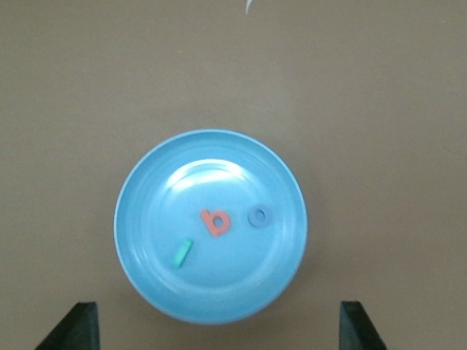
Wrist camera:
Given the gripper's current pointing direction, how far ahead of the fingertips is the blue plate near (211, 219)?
About 27 cm.
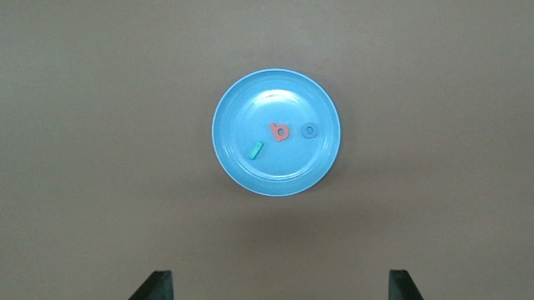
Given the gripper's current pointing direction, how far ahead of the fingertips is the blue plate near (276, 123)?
About 42 cm.
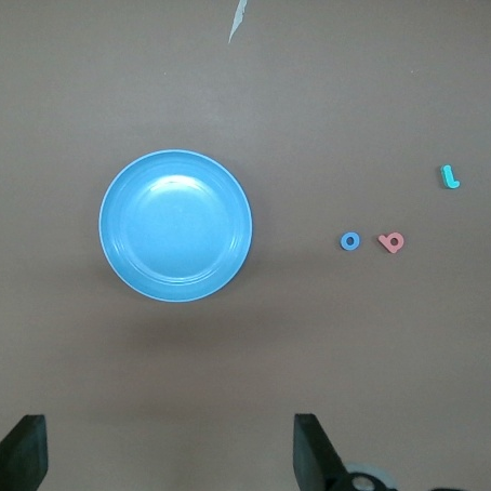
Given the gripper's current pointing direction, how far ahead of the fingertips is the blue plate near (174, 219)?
About 40 cm.
